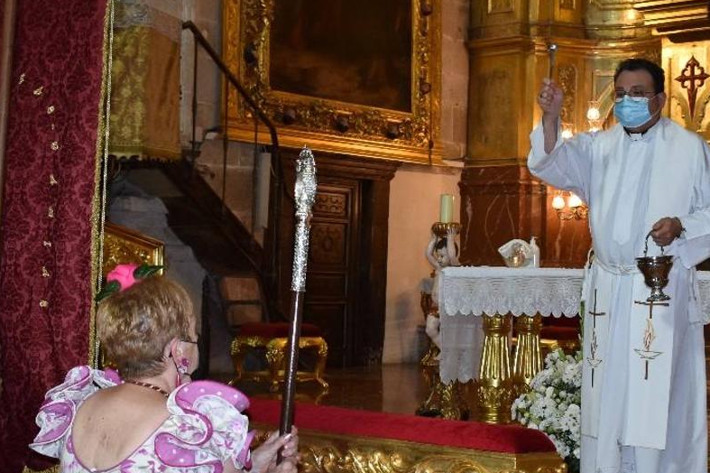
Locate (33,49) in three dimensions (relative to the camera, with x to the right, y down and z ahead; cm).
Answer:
(-126, -73, 509)

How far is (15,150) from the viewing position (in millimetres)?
5144

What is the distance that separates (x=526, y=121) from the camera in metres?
14.2

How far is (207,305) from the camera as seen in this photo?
10836 millimetres

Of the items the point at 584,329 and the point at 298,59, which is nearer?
the point at 584,329

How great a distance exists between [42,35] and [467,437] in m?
2.26

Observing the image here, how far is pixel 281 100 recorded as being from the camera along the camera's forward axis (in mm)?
12431

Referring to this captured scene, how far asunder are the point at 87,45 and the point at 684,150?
2378 millimetres

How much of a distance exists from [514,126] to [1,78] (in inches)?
399

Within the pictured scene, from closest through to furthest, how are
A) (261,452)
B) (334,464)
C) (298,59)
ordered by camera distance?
(261,452) < (334,464) < (298,59)

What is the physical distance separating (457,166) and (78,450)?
39.5 feet

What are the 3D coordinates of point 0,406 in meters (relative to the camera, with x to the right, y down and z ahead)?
(-1.42, 0.68, 5.24)

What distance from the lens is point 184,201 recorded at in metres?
11.0

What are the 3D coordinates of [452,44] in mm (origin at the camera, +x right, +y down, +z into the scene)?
(1097, -2158, 14496)

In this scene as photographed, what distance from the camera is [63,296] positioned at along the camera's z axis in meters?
5.00

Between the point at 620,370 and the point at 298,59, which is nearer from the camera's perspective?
the point at 620,370

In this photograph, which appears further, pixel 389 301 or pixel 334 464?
pixel 389 301

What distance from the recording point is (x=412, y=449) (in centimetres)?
452

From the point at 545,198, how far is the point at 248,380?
496 cm

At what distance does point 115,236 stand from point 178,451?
16.7ft

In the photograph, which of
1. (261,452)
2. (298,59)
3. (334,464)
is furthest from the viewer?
(298,59)

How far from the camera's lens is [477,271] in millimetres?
7333

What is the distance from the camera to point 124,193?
10.9 metres
